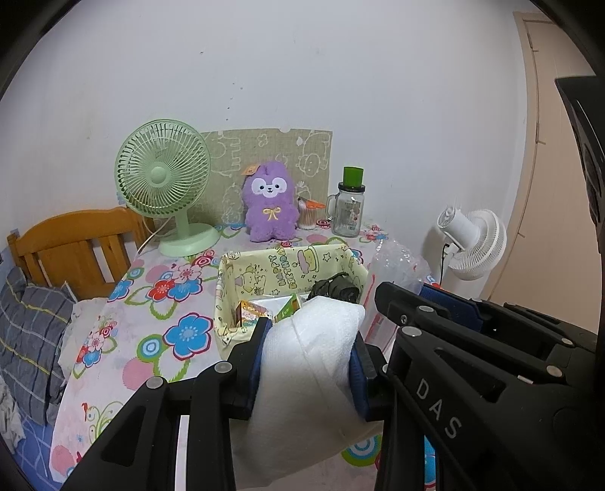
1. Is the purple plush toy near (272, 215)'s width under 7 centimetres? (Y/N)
N
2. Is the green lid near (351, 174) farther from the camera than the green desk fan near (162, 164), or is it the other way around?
the green lid
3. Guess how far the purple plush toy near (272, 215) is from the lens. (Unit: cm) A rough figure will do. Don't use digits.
fifty-six centimetres
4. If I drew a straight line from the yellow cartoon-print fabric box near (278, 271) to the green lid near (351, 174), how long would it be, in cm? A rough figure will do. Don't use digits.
thirty-four centimetres
